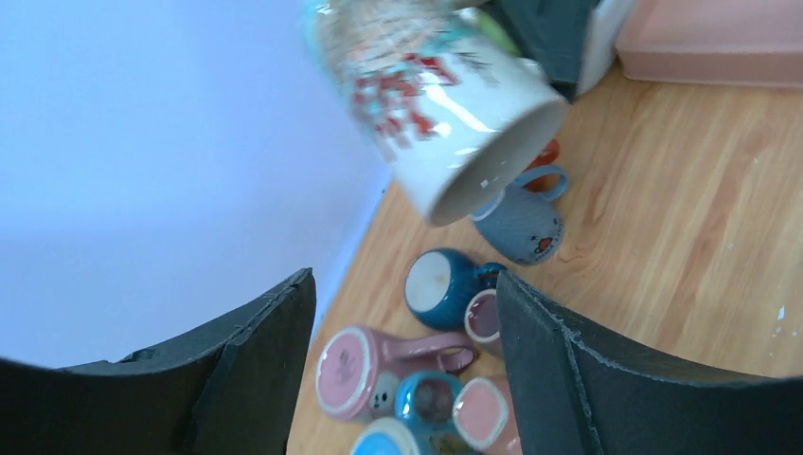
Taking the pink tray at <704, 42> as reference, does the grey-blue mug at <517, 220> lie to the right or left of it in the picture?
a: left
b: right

a

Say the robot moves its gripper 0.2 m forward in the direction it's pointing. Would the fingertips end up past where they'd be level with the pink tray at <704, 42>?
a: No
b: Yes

a

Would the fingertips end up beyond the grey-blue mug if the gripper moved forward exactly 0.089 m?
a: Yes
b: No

b

